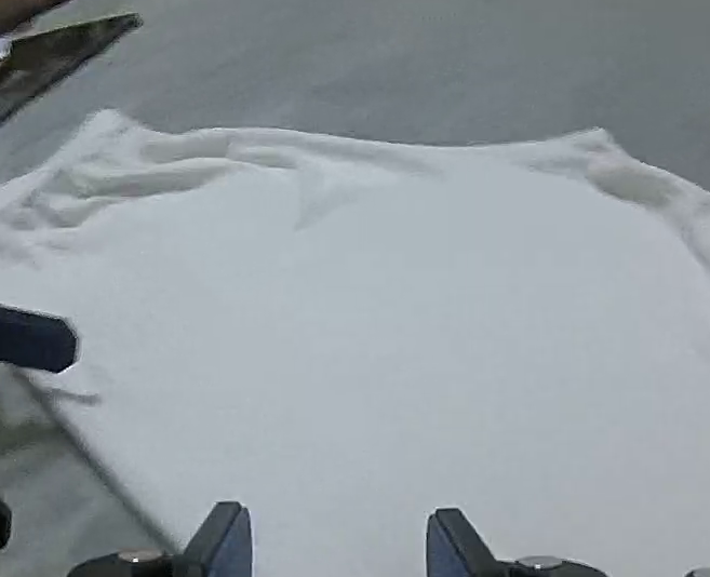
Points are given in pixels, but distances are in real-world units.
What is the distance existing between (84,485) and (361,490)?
0.305 feet

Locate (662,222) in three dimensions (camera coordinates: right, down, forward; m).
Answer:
(0.094, -0.021, 0.233)

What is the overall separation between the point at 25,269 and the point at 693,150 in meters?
0.28

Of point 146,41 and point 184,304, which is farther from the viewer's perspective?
point 146,41

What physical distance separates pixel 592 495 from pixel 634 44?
0.800ft

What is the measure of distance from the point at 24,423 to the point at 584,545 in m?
0.20

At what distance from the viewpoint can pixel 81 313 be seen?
29.9 cm

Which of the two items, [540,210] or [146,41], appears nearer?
[540,210]

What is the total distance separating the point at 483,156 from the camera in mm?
301

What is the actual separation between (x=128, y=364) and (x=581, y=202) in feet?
0.53

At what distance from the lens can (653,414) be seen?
0.19 m

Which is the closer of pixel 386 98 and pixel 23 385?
pixel 23 385

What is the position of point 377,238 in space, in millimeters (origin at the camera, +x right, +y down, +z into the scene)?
(8, -17, 277)

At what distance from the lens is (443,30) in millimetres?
418

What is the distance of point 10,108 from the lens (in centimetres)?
56.4

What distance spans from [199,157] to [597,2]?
0.22m

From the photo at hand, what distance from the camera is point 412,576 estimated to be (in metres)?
0.17

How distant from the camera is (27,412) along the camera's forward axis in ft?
0.89

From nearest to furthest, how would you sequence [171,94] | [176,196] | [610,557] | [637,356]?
[610,557] < [637,356] < [176,196] < [171,94]

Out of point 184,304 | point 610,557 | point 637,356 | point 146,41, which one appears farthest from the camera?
point 146,41

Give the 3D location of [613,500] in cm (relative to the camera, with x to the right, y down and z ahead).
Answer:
(5.9, 4.8, 17.2)

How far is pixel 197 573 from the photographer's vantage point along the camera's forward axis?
10.5 cm

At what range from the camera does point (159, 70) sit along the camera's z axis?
0.51 meters
